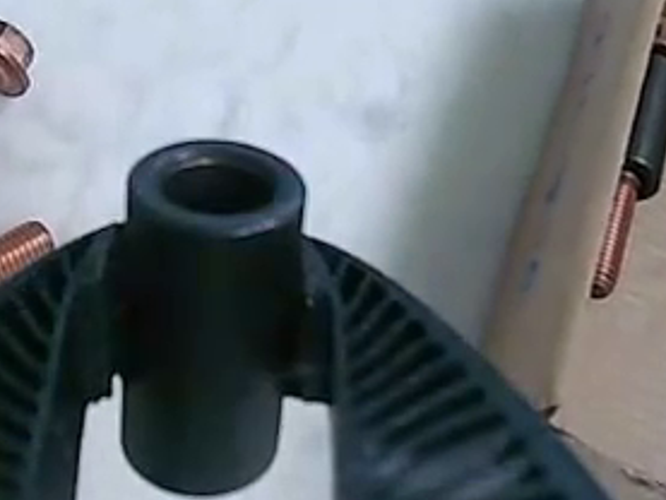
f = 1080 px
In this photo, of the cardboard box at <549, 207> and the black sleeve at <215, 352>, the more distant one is the cardboard box.
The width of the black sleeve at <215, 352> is 2.3 cm.
